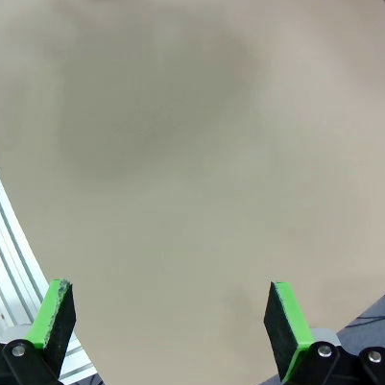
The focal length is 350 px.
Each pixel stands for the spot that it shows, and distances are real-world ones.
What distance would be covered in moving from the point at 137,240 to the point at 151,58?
0.690 ft

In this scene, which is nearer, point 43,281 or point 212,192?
point 212,192

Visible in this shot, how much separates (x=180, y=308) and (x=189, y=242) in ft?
0.224

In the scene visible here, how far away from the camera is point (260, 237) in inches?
14.00

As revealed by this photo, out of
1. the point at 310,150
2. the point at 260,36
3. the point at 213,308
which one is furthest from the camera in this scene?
the point at 260,36

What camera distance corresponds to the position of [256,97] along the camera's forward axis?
383 millimetres

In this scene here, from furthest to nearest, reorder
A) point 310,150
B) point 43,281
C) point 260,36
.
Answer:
point 43,281
point 260,36
point 310,150

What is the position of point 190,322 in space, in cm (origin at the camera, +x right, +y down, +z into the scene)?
(0.0, 13.1, 33.7)

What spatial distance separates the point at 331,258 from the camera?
1.165ft

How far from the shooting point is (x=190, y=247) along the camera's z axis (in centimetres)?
35.0

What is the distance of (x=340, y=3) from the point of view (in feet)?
1.376

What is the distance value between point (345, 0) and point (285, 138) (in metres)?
0.254

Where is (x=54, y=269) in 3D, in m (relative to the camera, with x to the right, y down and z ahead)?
(-0.142, 0.081, 0.339)

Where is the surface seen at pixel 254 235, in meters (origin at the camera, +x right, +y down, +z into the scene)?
(0.065, 0.044, 0.356)

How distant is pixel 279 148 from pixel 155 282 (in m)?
0.194

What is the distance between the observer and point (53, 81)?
37.7 cm

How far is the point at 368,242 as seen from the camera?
1.181 ft

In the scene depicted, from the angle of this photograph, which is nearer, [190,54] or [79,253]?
[79,253]

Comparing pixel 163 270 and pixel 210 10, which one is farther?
pixel 210 10

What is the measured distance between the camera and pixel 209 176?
36.4 centimetres

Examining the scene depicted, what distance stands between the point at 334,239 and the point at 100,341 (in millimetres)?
271

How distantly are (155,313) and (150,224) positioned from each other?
0.092 m

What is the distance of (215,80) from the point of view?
1.263ft
